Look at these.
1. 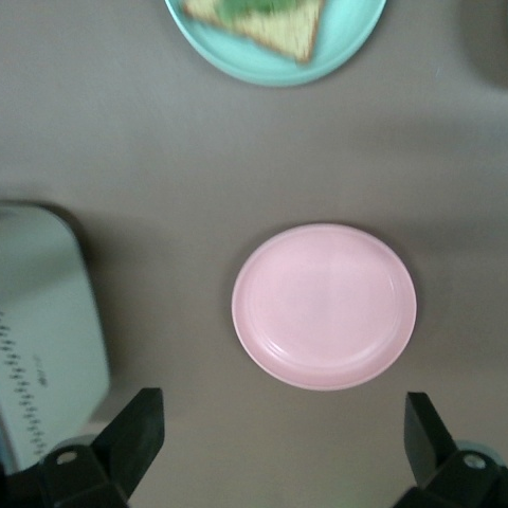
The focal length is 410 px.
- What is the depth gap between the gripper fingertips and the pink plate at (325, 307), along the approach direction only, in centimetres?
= 29.9
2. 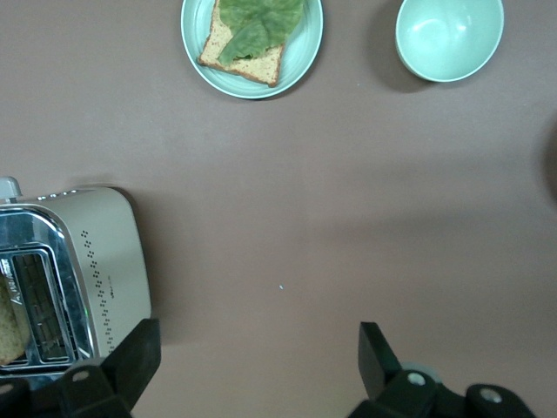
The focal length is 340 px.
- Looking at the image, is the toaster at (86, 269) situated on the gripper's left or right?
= left
